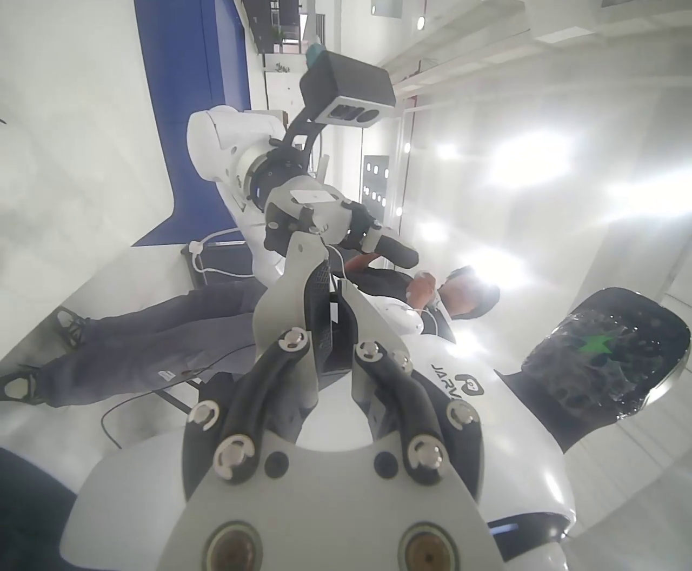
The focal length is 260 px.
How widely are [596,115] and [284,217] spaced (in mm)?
5475

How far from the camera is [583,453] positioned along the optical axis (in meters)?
2.865

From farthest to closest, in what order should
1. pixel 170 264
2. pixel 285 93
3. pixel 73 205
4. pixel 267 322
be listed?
1. pixel 285 93
2. pixel 170 264
3. pixel 73 205
4. pixel 267 322

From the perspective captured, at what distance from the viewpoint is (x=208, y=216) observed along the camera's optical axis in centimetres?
72.7

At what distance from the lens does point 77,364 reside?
0.774 meters

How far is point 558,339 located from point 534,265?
4.898 metres

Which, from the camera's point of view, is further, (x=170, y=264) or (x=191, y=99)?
(x=170, y=264)

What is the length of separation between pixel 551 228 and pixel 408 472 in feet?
17.437

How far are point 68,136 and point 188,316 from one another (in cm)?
81.1

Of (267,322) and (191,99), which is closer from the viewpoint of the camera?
(267,322)

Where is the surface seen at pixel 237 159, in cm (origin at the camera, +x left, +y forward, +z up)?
(9.7, 25.2, 12.4)

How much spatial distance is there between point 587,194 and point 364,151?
196.89 inches

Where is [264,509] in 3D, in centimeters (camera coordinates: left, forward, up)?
(1.5, 5.2, -4.7)

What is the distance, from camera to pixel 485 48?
4190 millimetres

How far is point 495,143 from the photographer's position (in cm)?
479.0

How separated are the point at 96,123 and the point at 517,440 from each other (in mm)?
695

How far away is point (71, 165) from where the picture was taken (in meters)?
0.306

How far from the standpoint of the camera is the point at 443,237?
19.405 feet

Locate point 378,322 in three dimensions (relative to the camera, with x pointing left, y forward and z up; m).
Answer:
(-0.017, 0.104, -0.015)

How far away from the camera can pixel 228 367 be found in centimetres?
97.1

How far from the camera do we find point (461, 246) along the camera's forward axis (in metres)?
5.555

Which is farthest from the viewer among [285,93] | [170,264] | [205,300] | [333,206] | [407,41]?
[285,93]

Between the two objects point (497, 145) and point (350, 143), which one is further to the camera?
point (350, 143)
